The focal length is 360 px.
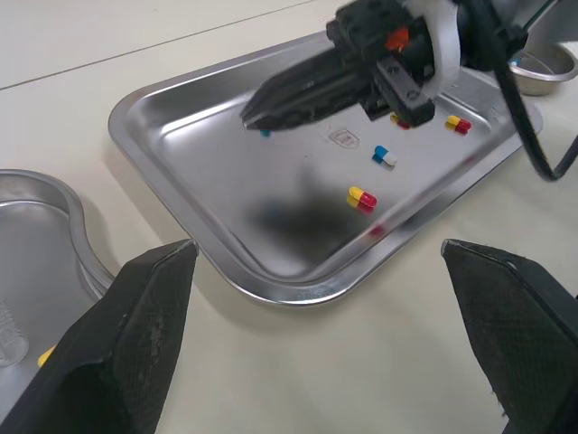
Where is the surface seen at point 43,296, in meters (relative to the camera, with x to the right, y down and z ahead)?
(-0.124, 0.039, 0.177)

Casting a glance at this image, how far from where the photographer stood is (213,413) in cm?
15.5

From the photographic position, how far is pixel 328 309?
19.2cm

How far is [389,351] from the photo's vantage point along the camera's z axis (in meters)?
0.18

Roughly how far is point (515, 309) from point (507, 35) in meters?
0.16

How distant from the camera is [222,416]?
15.5 cm

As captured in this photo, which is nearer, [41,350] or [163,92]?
[41,350]

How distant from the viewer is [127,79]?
31.1 centimetres

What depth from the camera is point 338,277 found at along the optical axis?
0.577ft

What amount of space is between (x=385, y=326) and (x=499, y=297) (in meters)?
0.12

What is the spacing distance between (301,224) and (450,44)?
0.12 meters

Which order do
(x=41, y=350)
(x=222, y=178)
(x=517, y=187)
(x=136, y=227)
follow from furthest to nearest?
(x=517, y=187) → (x=222, y=178) → (x=136, y=227) → (x=41, y=350)

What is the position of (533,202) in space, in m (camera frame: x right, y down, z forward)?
(0.180, -0.012, 0.263)

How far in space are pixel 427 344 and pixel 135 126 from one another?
229mm

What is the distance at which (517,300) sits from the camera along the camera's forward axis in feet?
0.23

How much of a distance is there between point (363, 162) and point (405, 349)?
0.459 ft

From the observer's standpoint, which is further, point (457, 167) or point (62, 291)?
point (457, 167)

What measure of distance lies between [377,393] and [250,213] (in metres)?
0.12

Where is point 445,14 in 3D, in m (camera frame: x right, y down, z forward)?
(0.072, -0.096, 0.165)

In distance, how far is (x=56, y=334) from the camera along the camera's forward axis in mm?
166

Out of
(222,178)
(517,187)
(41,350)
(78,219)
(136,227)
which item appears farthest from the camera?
(517,187)

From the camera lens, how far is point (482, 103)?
1.058ft
